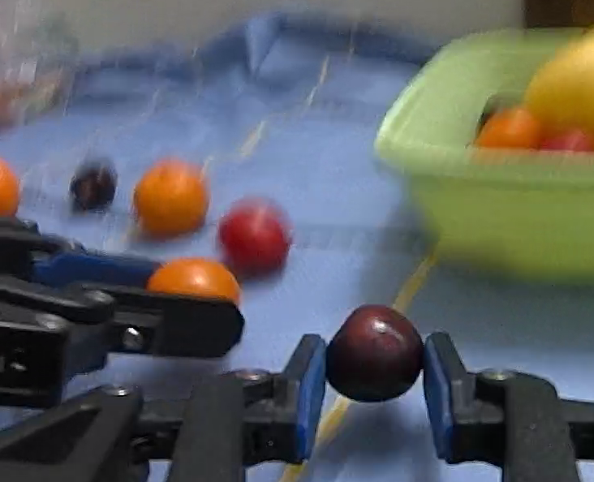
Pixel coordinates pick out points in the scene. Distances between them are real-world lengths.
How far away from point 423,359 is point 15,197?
30.8cm

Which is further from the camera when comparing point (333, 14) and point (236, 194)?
point (333, 14)

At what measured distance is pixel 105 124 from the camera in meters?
0.49

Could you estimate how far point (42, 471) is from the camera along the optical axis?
0.218 feet

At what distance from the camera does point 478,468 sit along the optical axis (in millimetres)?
150

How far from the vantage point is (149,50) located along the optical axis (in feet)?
1.98

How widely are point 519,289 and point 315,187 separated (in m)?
0.14

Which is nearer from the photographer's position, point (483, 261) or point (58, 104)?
point (483, 261)

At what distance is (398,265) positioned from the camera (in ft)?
0.78

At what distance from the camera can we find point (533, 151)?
0.803 feet

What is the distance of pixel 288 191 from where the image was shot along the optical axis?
0.32 meters

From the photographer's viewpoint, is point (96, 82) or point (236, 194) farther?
point (96, 82)

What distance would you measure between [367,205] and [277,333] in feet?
0.31

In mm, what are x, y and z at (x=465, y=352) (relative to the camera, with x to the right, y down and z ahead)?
(54, 37, 188)

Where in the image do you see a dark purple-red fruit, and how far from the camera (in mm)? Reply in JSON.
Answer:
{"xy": [375, 352], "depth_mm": 141}

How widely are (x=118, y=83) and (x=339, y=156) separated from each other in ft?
1.08

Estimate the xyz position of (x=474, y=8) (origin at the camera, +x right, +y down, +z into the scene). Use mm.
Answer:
(142, -190, 451)

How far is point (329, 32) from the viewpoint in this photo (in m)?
0.51
